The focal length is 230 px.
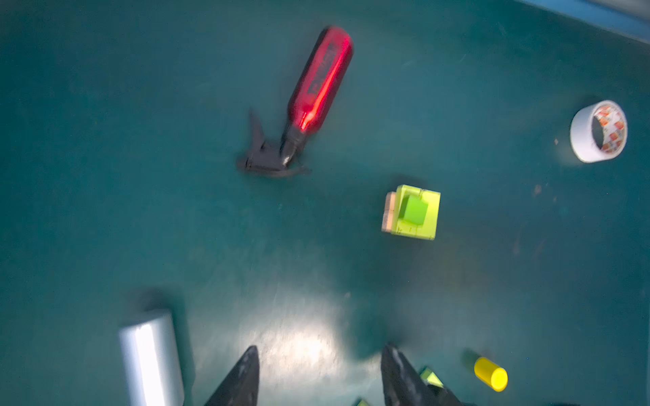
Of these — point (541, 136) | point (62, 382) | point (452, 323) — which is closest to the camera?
point (62, 382)

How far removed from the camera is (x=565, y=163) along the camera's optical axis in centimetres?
40.7

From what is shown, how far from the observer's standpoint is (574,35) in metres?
0.41

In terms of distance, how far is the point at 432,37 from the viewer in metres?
0.35

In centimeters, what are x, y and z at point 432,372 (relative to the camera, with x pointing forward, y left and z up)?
(35.0, -17.3, -21.7)

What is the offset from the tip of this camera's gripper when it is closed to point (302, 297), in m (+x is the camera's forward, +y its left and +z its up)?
(0.215, 0.024, -0.045)

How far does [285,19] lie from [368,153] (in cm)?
20.1

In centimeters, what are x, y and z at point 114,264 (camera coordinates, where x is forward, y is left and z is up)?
(26.4, 24.0, -4.6)

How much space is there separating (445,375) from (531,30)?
55.8 centimetres

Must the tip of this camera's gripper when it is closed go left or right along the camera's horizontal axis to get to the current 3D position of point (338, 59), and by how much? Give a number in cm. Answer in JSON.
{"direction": "right", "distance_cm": 2.2}

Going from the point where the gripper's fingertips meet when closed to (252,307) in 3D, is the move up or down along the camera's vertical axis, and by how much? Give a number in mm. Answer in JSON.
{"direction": "down", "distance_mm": 53}

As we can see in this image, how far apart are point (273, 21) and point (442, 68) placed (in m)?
0.26

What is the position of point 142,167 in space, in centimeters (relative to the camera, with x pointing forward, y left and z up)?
(27.0, 21.2, 6.0)

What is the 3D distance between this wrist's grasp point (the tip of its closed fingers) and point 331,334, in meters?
0.24

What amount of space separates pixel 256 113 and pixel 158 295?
0.24 m

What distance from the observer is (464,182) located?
0.36m

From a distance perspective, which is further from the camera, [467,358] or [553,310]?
[553,310]

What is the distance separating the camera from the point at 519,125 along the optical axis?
386mm

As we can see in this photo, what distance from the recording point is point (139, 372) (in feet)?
0.76

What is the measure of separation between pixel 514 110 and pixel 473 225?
0.20m

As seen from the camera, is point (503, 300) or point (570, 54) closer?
point (503, 300)

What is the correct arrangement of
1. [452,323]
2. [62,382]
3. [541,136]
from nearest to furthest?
[62,382]
[452,323]
[541,136]

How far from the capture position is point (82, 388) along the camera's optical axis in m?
0.26

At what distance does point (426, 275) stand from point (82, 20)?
0.53 m

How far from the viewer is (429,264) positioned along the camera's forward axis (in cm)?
35.0

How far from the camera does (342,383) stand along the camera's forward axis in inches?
12.64
